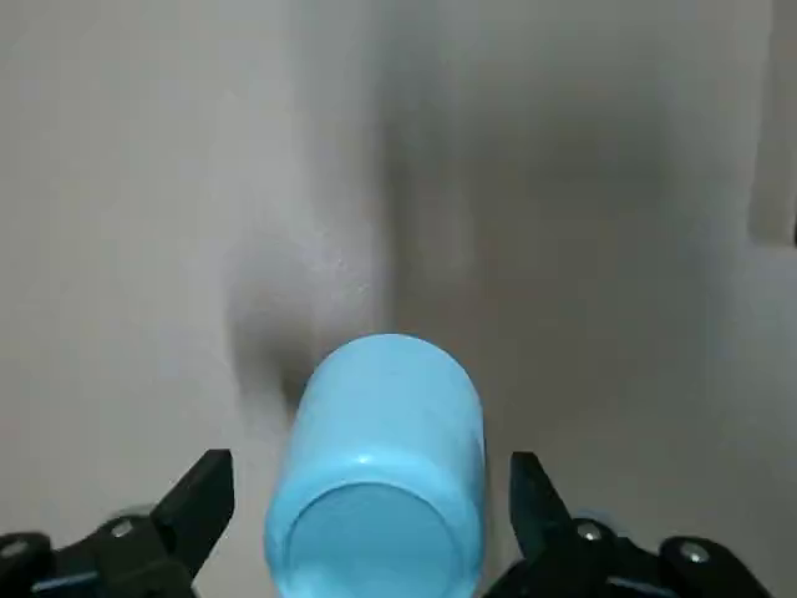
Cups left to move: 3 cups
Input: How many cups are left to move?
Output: 3 cups
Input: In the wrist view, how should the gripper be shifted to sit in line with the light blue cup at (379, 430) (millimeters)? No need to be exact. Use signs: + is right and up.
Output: [3, 23]
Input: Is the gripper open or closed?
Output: It is open.
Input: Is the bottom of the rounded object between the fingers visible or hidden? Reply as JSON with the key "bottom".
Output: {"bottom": "visible"}
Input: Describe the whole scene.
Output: A light blue, cup-like object sits near the bottom centre of the view, with a black gripper finger on either side of it. Behind it is a plain greyish surface with soft, blurry shadows or reflections.
